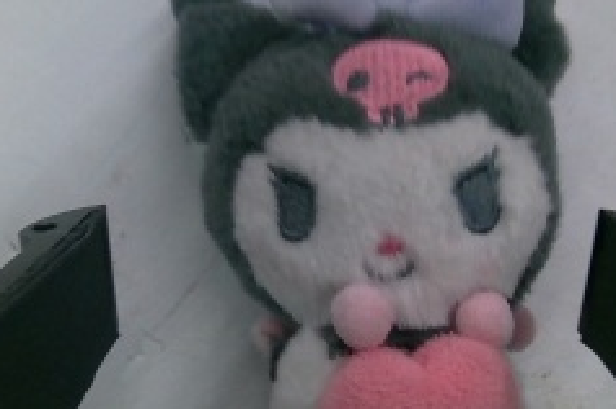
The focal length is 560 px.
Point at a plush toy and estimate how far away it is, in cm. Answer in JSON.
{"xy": [366, 91], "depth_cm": 9.1}
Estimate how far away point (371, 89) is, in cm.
9.1
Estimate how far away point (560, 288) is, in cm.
13.7
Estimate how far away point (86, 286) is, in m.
0.087
